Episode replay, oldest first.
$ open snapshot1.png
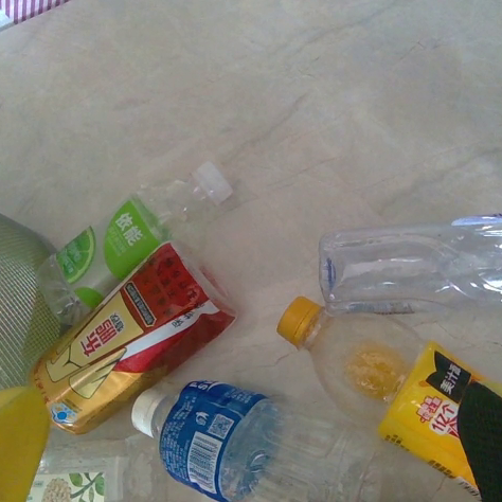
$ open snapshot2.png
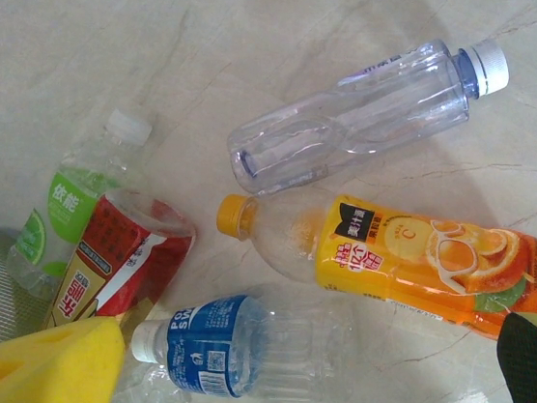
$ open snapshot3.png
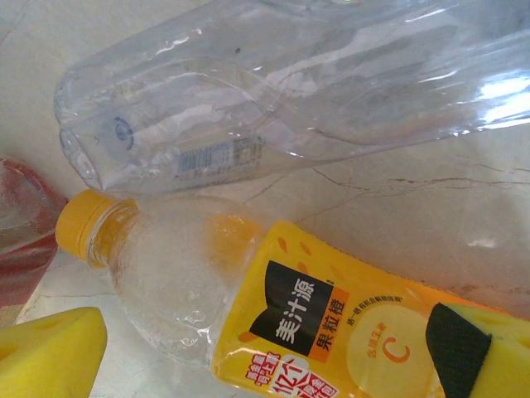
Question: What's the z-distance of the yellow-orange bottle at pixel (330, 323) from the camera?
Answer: Approximately 9.5 cm

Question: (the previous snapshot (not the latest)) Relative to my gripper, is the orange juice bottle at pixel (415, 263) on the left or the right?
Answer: Right

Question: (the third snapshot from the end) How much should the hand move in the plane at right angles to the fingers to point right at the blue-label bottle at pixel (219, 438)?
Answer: Left 1.6 cm, down 12.1 cm

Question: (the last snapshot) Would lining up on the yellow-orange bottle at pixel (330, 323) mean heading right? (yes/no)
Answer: Yes

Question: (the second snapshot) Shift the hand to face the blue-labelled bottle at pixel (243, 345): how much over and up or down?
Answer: Left 4.2 cm, down 12.7 cm

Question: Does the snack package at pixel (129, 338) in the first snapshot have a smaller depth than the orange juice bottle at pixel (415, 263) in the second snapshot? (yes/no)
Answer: No

